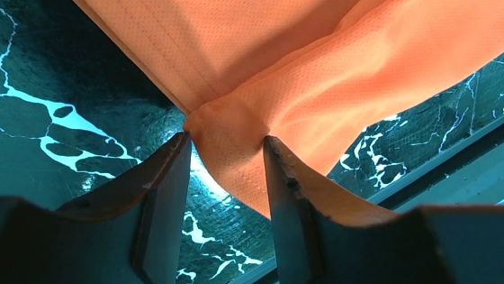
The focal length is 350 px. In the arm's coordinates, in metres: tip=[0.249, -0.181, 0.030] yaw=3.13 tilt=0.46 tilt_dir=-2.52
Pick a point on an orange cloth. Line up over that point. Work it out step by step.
Orange cloth: at (297, 10)
Where the gripper would land: (227, 142)
Gap right in the picture ≈ 0.036 m
Gap up in the picture ≈ 0.047 m
Picture right, in the arm's axes = (cos(yaw), sin(yaw)) = (cos(3.13), sin(3.13)) = (-1.000, 0.012)
Picture up, in the arm's axes = (-sin(yaw), cos(yaw)) = (-0.012, -1.000)
Move = gap right × picture right + gap up × picture up = 0.036 × (-1.000, 0.012) + 0.047 × (-0.012, -1.000) = (-0.037, -0.047) m
New position = tip + move = (0.249, -0.181) + (-0.037, -0.047) = (0.212, -0.228) m
Length of the move = √((-0.037)² + (-0.047)²) = 0.060 m
Lined up before moving (within 0.02 m)? 0.060 ≥ 0.02, so no
